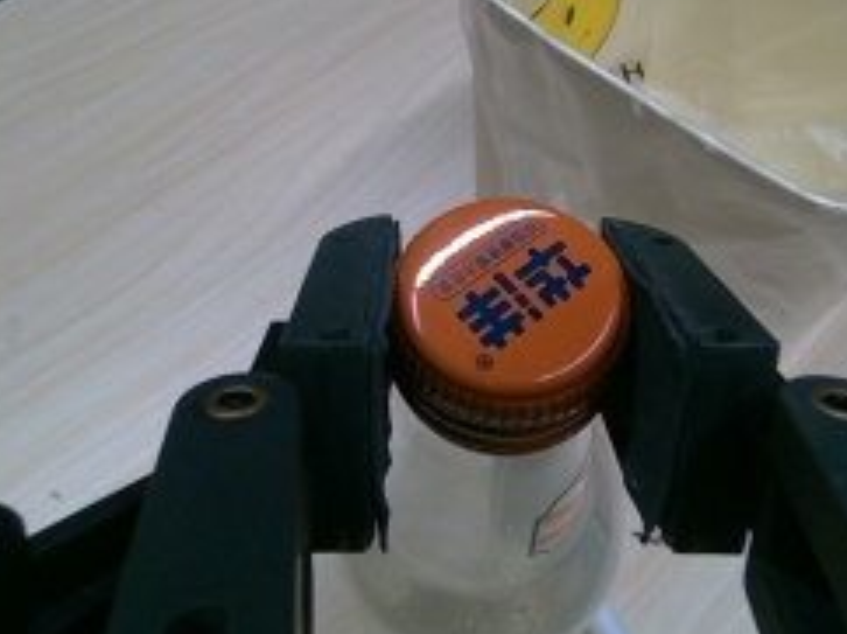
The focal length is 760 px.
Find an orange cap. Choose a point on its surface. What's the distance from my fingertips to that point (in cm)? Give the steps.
Where the fingertips would meet: at (499, 296), depth ≈ 11.4 cm
Orange cap: at (512, 306), depth ≈ 8.9 cm
Forward = object depth - fingertip depth = 8.9 - 11.4 = -2.5 cm
Right of the fingertips ≈ 0.0 cm
Down from the fingertips ≈ 0.0 cm
Total distance = sqrt(forward^2 + right^2 + down^2) = sqrt((-2.5)^2 + 0.0^2 + 0.0^2) = 2.5 cm
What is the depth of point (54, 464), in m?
0.301
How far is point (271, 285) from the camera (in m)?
0.345
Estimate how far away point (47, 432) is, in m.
0.308
